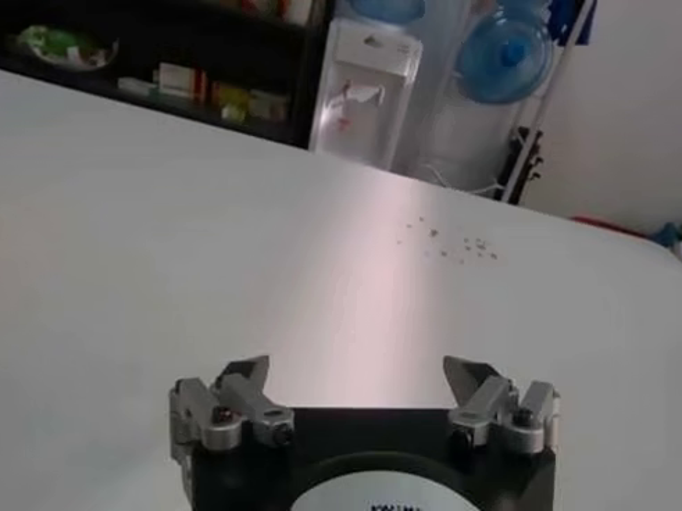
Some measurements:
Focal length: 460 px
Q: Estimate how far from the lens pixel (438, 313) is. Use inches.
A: Roughly 15.5 in
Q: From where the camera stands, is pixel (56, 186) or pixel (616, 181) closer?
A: Pixel (56, 186)
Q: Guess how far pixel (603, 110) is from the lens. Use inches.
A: Roughly 68.0 in
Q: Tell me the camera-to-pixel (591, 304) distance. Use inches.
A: Roughly 18.2 in
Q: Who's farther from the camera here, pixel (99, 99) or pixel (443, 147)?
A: Pixel (443, 147)
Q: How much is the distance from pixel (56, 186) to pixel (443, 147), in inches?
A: Roughly 64.1 in
